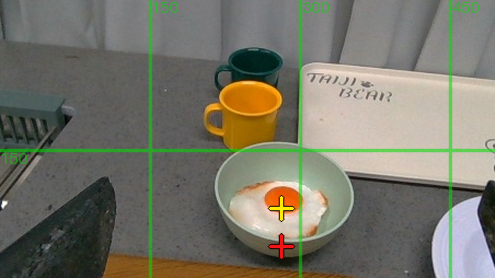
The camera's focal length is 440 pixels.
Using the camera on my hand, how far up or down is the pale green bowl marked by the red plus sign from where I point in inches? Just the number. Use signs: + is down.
8.6

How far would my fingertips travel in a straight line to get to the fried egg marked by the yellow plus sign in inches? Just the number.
13.8

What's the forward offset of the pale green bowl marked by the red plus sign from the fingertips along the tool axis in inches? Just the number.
7.5

